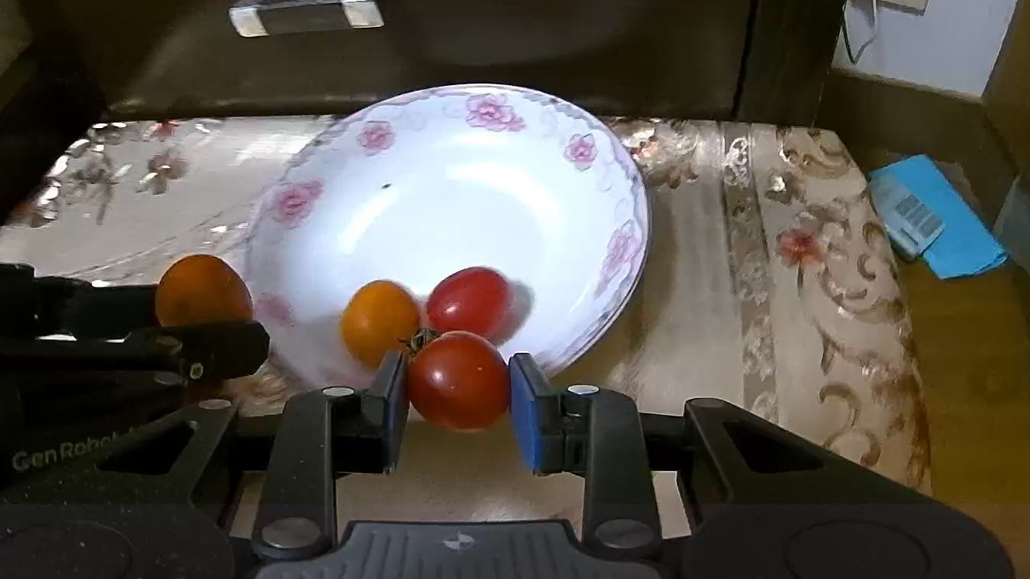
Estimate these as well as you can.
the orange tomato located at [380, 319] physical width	3 cm
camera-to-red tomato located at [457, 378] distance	13 cm
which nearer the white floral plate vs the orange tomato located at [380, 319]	the orange tomato
